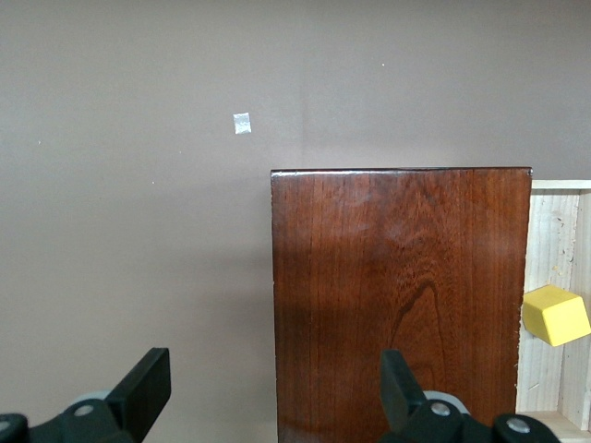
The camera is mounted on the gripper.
For alignment with the block @ (555, 314), would you move the gripper left or right?

right

What's the along-axis gap between the gripper tips and the block @ (555, 314) (m)?

0.243m

